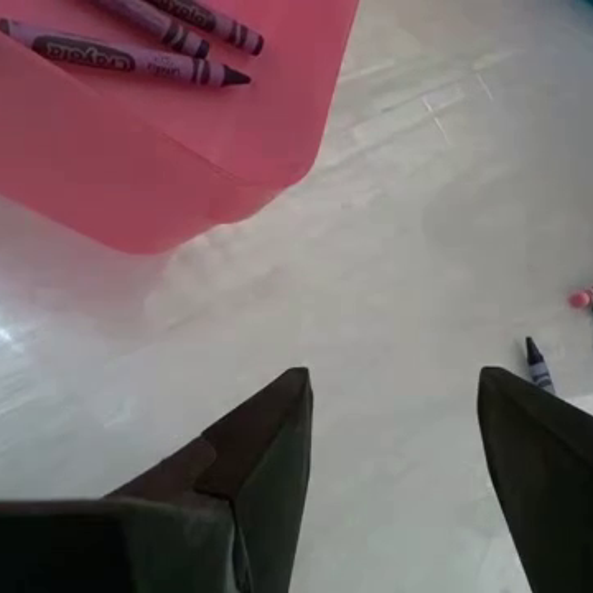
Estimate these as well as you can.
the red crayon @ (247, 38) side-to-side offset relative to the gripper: 2.0 inches to the left.
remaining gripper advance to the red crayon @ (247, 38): 5.6 inches.
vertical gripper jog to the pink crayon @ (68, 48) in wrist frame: 2.9 inches up.
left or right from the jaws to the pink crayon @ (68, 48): Left.
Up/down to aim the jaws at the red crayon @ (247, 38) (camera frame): Up.
